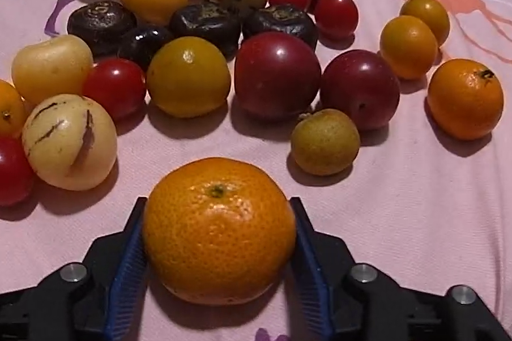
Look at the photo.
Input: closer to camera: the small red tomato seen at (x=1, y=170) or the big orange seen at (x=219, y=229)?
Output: big orange
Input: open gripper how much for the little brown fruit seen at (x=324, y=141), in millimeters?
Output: 30
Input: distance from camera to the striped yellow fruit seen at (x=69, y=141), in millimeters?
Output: 118
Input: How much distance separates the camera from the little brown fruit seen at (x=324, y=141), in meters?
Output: 0.134
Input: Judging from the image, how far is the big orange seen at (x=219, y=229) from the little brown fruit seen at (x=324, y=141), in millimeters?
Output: 66
